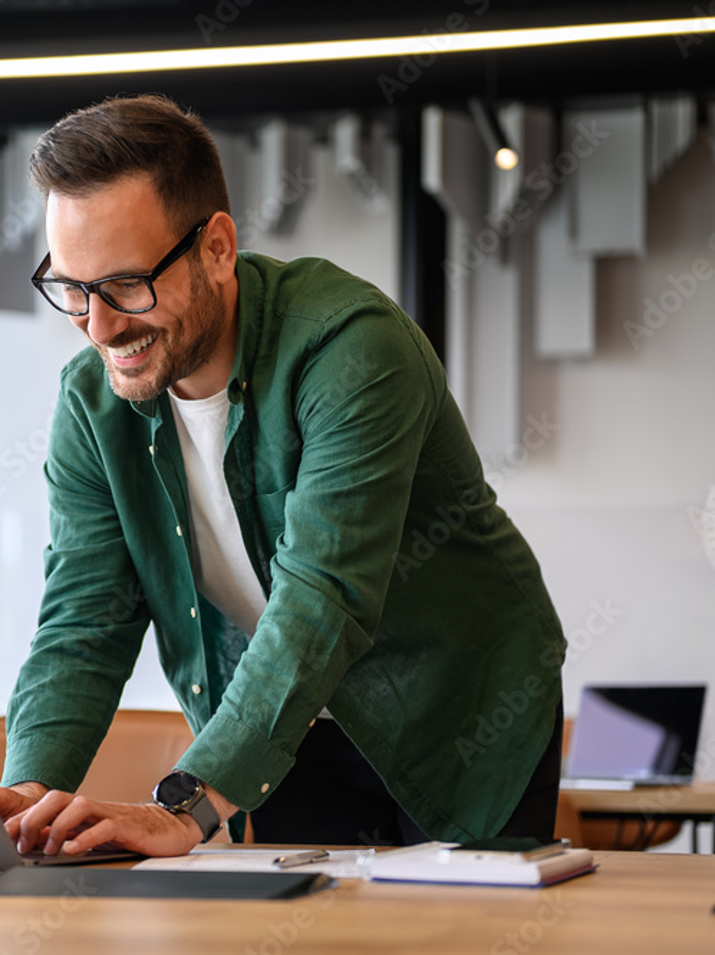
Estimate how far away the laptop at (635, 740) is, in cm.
430.9
